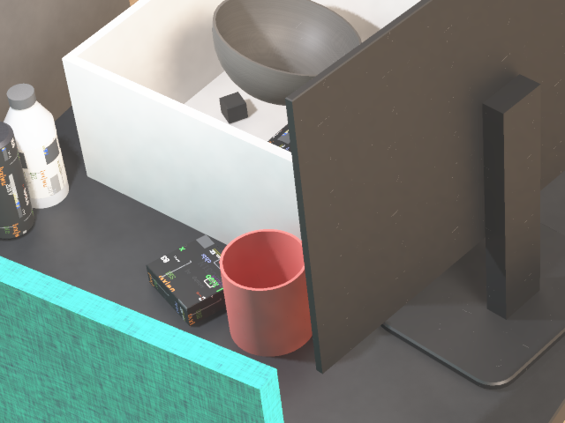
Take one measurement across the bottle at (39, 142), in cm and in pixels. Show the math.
Physical size ≈ 4.5 cm
Edges: (18, 150), (57, 137)
Apparent size = √((57 - 18)² + (150 - 137)²) = 41 px
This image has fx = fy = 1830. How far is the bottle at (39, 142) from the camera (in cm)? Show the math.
Depth = focal length × physical size / apparent size = 1830 × 4.5 / 41 = 200.9 cm
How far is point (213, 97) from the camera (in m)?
2.180
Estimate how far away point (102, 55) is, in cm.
201.9
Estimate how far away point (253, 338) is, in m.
1.847
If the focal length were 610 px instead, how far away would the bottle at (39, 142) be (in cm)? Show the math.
Depth = focal length × physical size / apparent size = 610 × 4.5 / 41 = 67.0 cm
